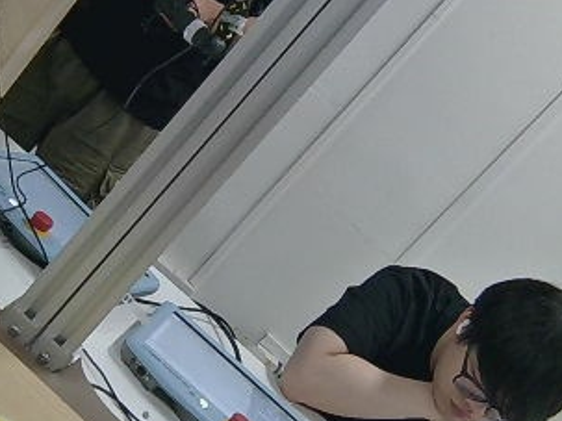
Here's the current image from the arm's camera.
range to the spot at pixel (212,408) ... 41.2 inches
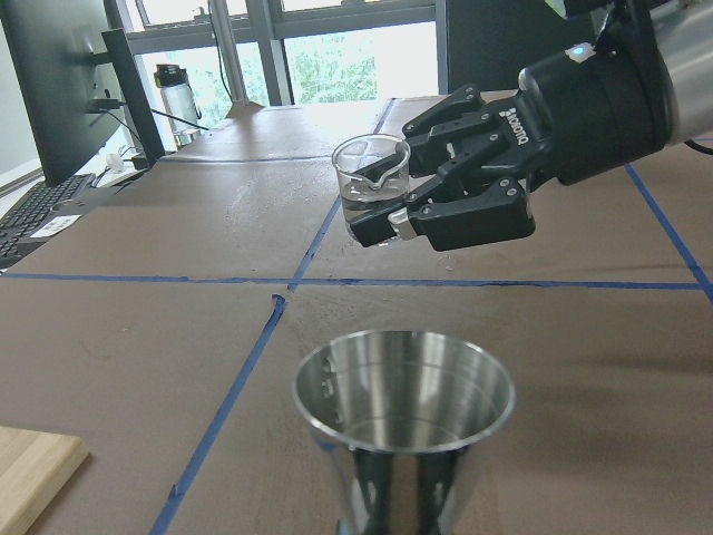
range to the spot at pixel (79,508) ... 13.6 inches
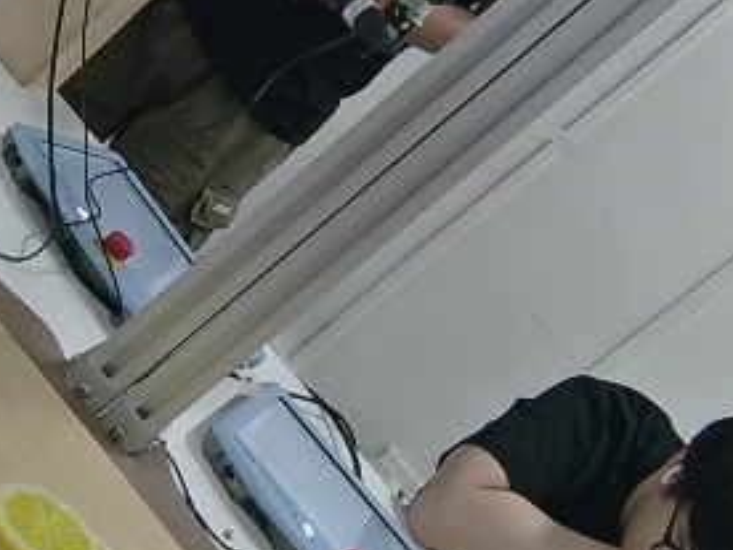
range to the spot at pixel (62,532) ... 22.3 inches
